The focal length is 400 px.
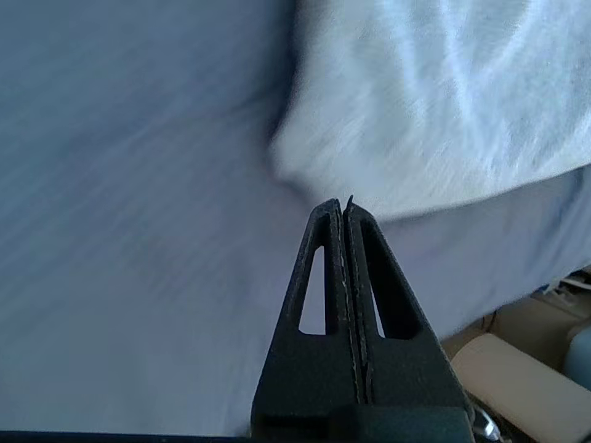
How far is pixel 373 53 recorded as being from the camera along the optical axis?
17.9 centimetres

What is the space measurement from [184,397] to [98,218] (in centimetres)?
11.9

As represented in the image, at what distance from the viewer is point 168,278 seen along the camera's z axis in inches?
7.73

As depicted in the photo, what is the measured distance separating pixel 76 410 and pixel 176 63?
0.170m

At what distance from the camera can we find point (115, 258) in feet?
0.588

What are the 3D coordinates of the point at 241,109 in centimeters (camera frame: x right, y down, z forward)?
(-2.5, -5.1, 18.3)

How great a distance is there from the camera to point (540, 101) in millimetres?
245

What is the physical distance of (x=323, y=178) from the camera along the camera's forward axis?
0.197m

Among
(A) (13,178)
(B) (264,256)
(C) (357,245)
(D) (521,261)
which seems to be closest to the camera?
(C) (357,245)

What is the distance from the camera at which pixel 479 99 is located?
0.222 meters

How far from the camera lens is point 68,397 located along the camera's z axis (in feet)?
0.622

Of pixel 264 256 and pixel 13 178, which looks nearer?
pixel 13 178

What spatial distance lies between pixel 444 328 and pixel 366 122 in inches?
10.30

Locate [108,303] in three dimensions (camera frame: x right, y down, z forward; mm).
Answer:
(-86, 38, 185)

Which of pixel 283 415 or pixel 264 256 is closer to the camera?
pixel 283 415

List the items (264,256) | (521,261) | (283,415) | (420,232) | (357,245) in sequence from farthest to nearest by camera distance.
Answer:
(521,261) → (420,232) → (264,256) → (357,245) → (283,415)

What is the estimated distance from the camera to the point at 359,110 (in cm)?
18.7

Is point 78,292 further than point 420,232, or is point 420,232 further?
point 420,232

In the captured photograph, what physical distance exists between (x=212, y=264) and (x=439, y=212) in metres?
0.183

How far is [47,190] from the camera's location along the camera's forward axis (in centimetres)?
15.6

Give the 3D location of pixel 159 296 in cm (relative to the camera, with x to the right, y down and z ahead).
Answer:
(-6.7, 3.7, 19.7)

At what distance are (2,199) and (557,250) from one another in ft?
1.612

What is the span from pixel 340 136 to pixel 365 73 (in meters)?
0.030
